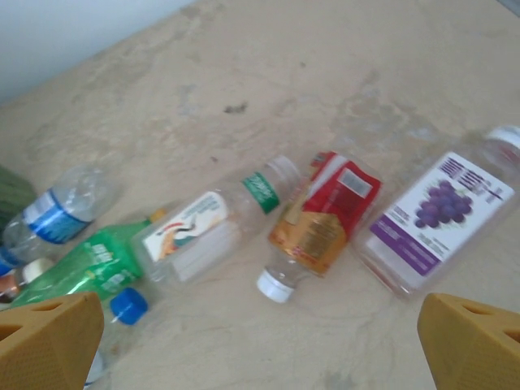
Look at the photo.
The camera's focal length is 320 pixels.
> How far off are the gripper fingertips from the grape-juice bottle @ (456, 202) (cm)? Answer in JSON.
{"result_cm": 20.8}
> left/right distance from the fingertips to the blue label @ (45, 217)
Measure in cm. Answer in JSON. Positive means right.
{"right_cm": -23.3}
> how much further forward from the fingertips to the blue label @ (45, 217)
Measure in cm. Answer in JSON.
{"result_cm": 22.3}
